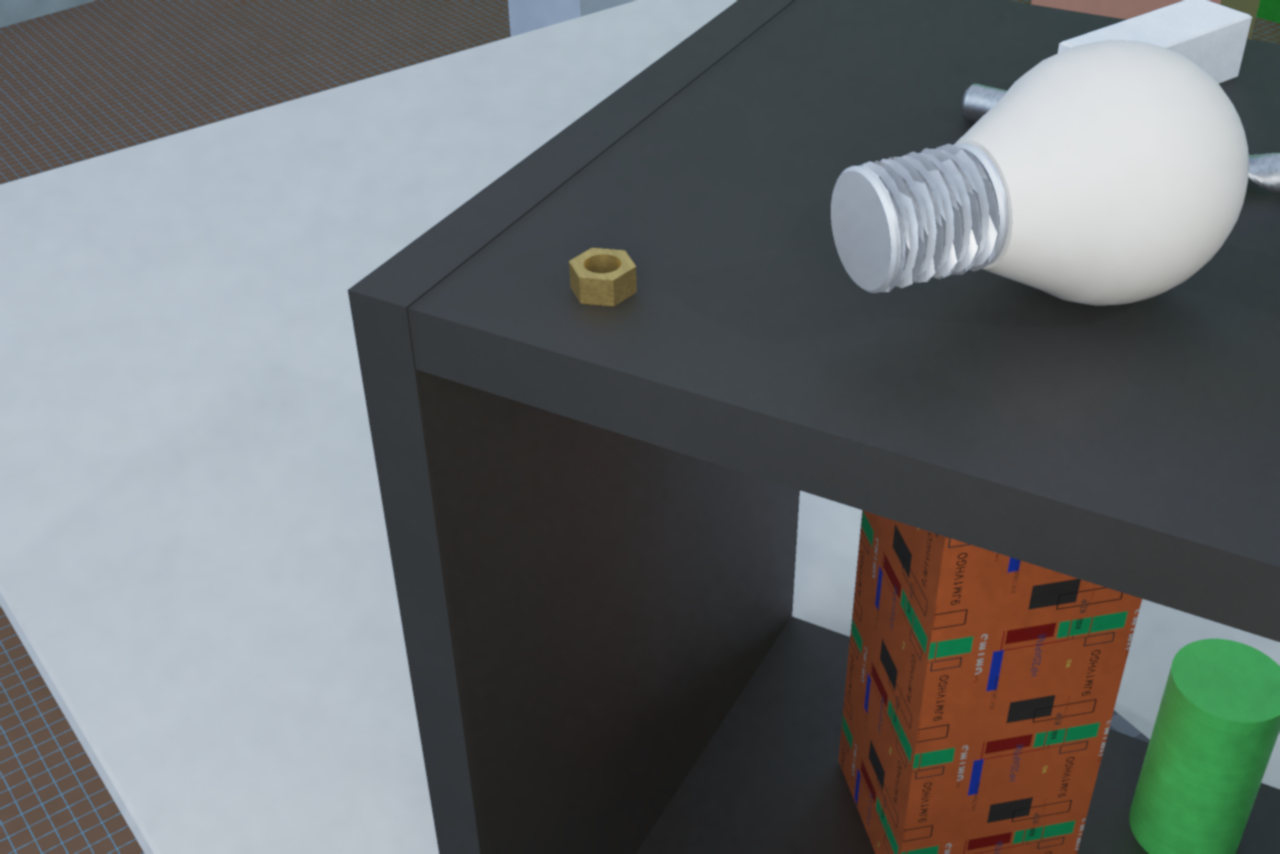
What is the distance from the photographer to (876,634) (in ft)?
1.664

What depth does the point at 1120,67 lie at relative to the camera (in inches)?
10.93

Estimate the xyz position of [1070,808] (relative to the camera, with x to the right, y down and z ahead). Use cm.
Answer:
(15.4, 13.7, 51.8)

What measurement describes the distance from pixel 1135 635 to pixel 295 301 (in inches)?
21.16

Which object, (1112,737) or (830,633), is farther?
(830,633)

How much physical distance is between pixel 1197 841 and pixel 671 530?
22.9 cm

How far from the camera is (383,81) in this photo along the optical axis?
46.64 inches

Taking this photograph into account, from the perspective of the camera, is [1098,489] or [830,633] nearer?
[1098,489]

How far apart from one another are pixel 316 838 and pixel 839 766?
0.212 metres

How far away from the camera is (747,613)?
0.590 meters

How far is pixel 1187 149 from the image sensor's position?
0.272 meters

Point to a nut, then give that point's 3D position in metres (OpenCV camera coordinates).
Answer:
(602, 277), at (-0.008, -0.032, 0.308)

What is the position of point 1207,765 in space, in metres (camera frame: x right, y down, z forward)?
(0.199, 0.118, 0.505)

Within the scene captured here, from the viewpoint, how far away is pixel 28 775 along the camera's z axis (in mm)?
1475

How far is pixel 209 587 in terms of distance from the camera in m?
0.698

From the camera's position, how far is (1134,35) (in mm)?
381

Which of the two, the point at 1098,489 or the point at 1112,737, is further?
the point at 1112,737

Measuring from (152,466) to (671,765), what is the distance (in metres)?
0.367
